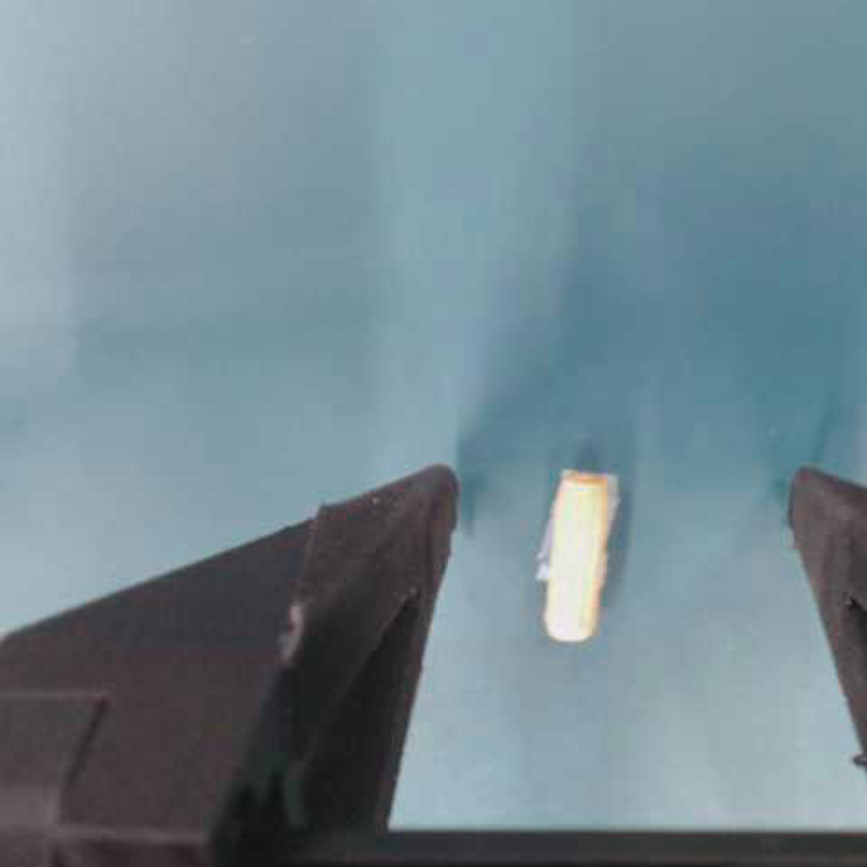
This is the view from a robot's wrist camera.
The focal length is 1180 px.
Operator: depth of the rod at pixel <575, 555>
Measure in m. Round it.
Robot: That's 0.16 meters.
